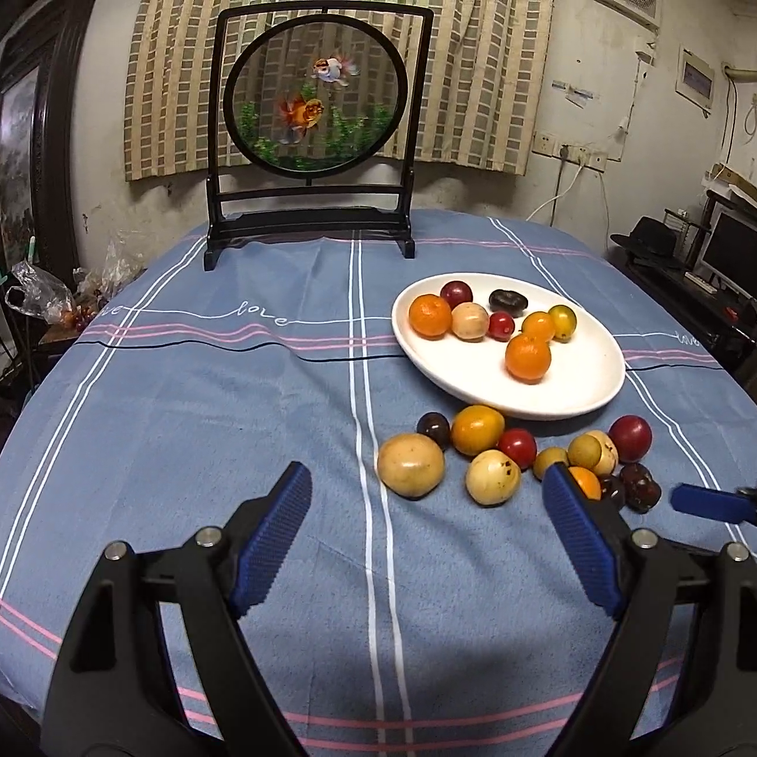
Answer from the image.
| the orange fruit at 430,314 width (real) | 4.4 centimeters. |
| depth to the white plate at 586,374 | 36.1 centimeters. |
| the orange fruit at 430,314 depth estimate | 36.0 centimeters. |
